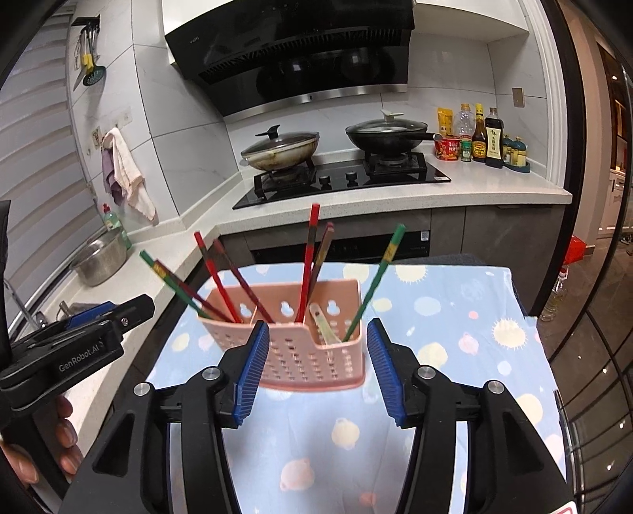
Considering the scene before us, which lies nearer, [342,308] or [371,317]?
[342,308]

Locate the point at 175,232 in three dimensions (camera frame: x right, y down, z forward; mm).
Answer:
(-517, -121, 777)

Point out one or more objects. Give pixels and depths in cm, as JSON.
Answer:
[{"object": "pale spoon", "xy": [324, 328], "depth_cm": 30.0}, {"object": "blue dotted cloth", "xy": [434, 316], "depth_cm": 37.1}, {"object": "pink perforated utensil holder", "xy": [313, 364], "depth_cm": 27.1}]

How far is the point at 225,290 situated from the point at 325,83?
1.018 meters

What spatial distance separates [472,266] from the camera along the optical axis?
1.428 ft

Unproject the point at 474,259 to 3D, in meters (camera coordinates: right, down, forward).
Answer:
(0.345, -0.013, 0.460)

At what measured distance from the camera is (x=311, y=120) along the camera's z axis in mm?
1048

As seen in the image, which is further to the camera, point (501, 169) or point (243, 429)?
point (501, 169)

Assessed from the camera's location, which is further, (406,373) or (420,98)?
(420,98)

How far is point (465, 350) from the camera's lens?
0.303m

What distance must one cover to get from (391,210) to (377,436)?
0.582 meters

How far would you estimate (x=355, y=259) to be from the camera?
31.44 inches

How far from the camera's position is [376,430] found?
24.5 cm

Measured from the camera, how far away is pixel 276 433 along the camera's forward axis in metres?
0.262

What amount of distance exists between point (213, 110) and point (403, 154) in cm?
91.3

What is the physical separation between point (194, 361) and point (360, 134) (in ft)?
2.762

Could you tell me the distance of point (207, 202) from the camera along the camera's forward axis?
905mm

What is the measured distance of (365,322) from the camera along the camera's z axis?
39.5 centimetres
